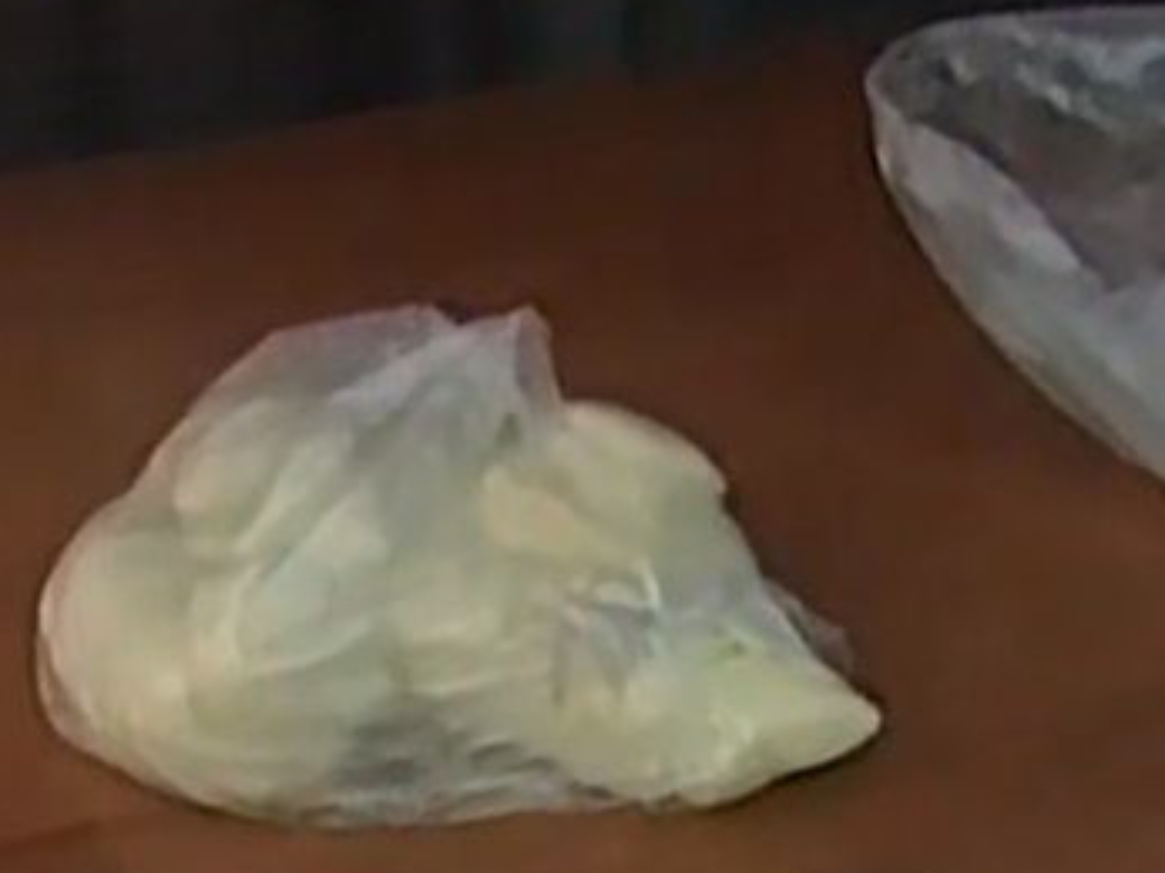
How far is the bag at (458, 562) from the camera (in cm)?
60.5
